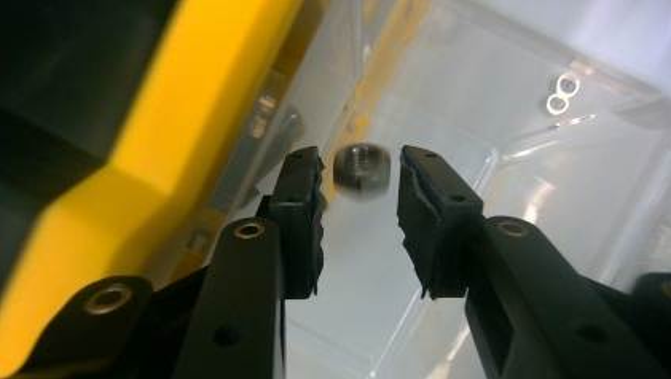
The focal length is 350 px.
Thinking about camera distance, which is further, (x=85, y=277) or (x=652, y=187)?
(x=652, y=187)

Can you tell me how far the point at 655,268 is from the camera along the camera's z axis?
0.342 metres

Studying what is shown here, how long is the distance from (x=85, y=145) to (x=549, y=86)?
39.9 cm

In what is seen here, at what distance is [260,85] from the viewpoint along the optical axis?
0.065 meters

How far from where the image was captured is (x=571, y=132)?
13.61 inches

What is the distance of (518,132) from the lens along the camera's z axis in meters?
0.350

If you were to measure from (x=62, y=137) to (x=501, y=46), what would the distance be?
0.387m

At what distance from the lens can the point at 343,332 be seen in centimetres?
36.7

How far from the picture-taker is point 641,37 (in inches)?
13.32

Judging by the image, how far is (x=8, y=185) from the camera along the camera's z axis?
2.11 inches

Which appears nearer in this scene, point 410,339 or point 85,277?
point 85,277

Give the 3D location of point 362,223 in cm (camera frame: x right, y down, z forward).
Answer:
(2.8, 3.6, 36.5)

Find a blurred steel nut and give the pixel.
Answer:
[361,168]

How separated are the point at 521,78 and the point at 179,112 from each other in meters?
0.375

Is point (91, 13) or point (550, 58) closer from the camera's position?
point (91, 13)

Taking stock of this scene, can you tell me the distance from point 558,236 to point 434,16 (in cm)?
25.9

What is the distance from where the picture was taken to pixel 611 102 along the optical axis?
341 mm

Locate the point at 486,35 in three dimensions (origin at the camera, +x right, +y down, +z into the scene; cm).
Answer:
(15.5, -15.8, 35.2)
